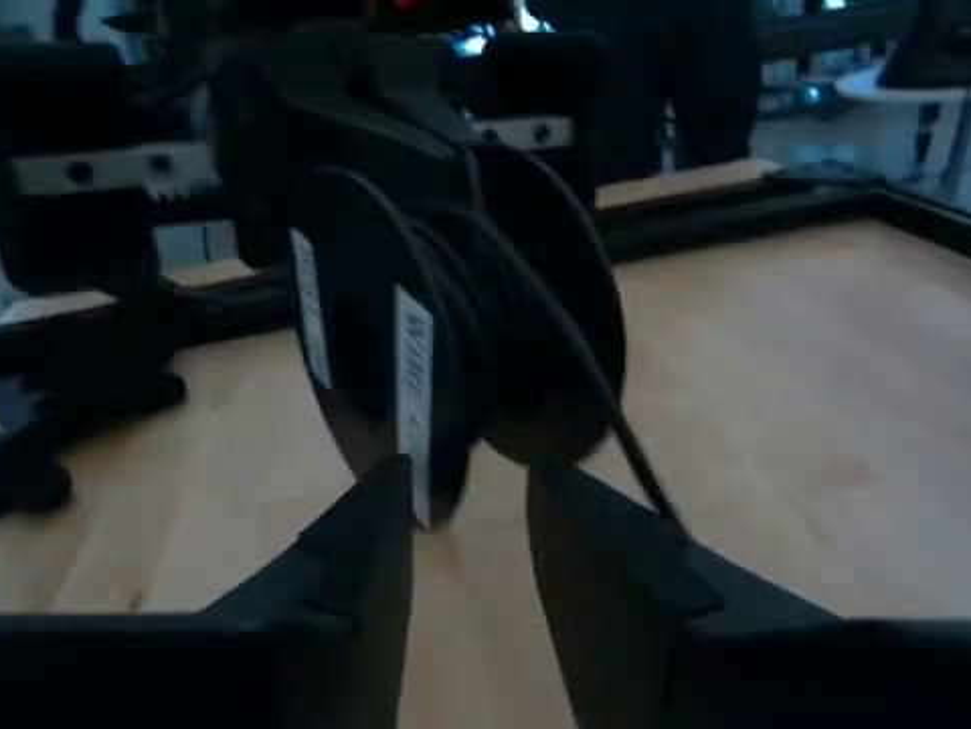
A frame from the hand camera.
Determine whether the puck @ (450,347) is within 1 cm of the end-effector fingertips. No.
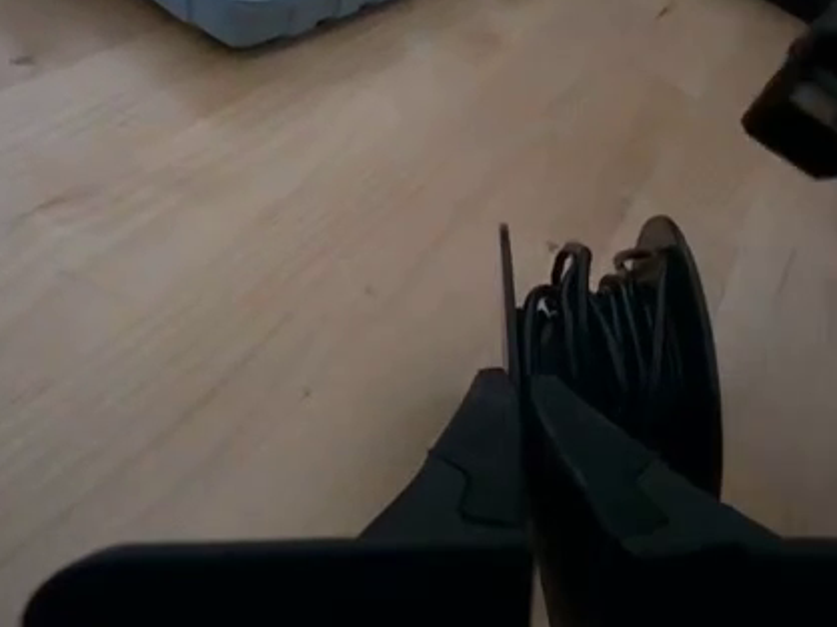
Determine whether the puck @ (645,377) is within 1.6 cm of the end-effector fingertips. No.
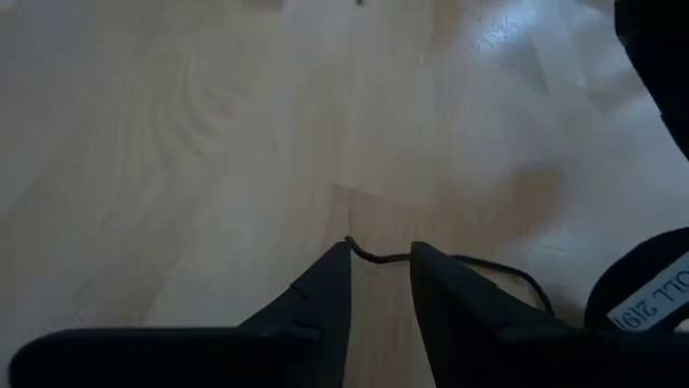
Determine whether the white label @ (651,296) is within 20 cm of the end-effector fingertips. Yes.
